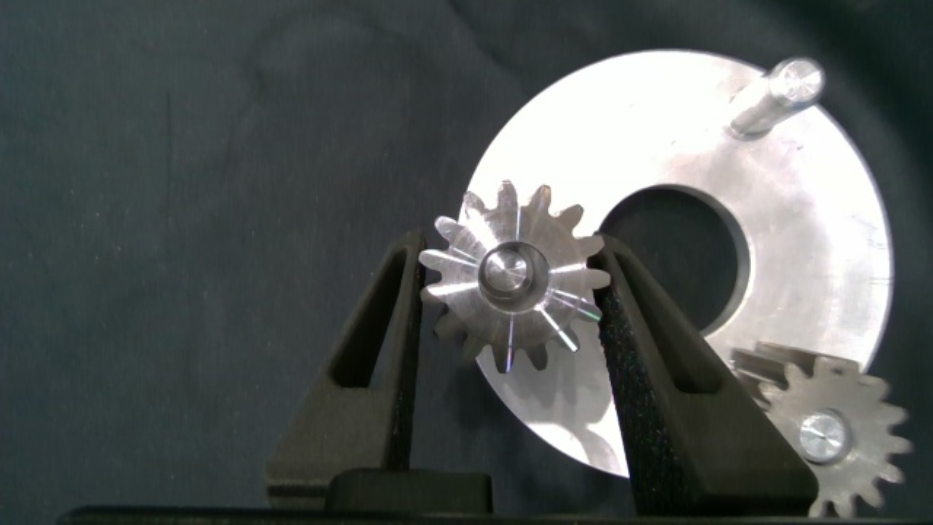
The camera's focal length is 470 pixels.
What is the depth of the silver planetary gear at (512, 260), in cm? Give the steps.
Physical size ≈ 3.7 cm
Edges: (506, 181), (520, 347)
Apparent size = √((520 − 506)² + (347 − 181)²) = 167 px
Distance = focal length × physical size / apparent size = 470 × 3.7 / 167 = 10.4 cm
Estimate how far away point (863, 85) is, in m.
0.154
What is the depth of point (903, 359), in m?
0.150
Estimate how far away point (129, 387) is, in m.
0.157
